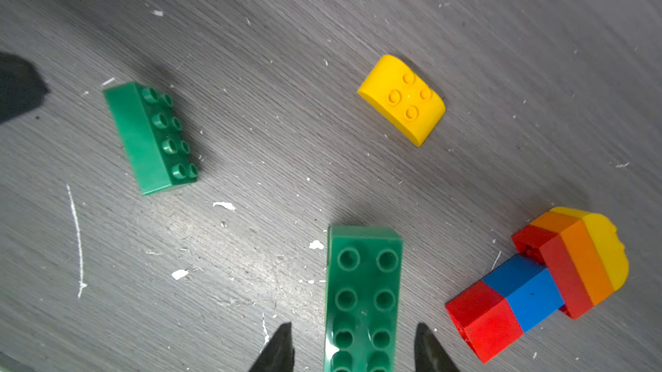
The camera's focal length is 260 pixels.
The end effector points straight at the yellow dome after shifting 1.1 inches to the right and 2.2 inches up.
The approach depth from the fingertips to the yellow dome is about 5.0 inches.
